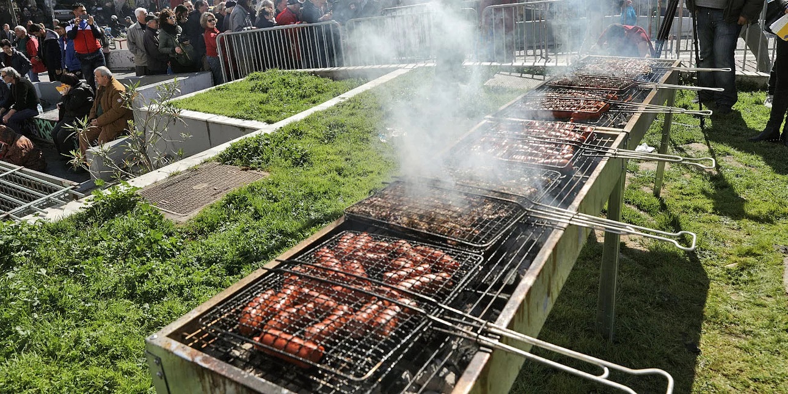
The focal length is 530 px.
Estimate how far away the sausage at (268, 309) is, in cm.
236.0
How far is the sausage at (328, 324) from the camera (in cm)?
219.9
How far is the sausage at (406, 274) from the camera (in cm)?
255.1
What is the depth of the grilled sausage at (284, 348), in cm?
208.8
